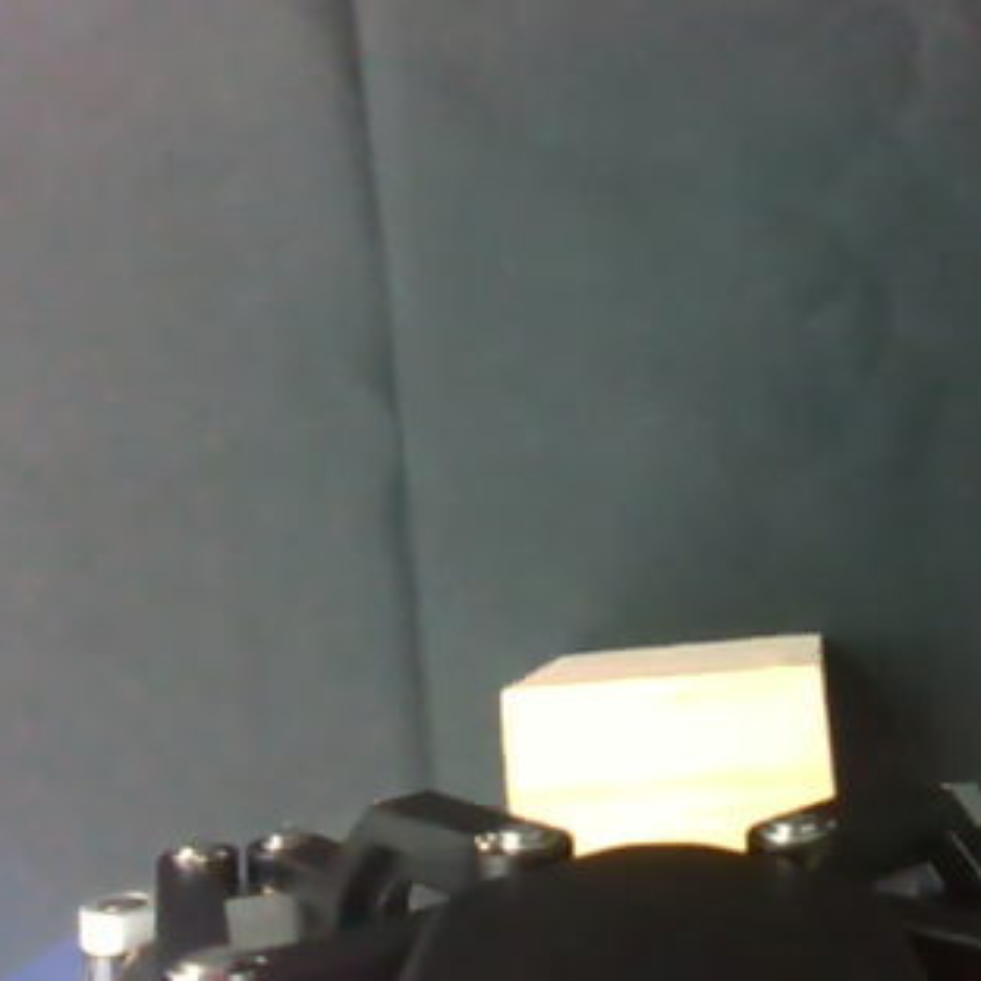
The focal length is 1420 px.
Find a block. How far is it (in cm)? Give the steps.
Location: (671, 746)
Edges: (505, 763), (830, 735)
Size in pixels = sqrt((830 - 505)^2 + (763 - 735)^2) = 326 px
Physical size: about 6.2 cm
Depth = focal length * physical size / size in pixels = 1420 * 6.2 / 326 = 27.0 cm
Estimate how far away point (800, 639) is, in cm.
31.3
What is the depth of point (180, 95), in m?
0.35
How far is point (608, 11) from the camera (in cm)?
33.9
